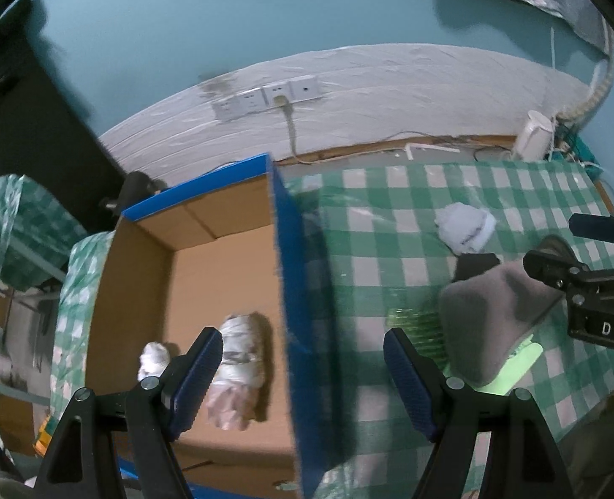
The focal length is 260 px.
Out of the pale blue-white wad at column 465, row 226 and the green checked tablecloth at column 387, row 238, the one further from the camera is the green checked tablecloth.
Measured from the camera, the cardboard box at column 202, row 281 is 0.324 meters away.
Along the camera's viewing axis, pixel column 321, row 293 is 0.271 meters out.
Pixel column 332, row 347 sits 0.239 meters from the camera.
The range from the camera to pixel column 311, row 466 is 0.132 meters.
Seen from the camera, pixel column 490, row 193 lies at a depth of 0.300 meters.
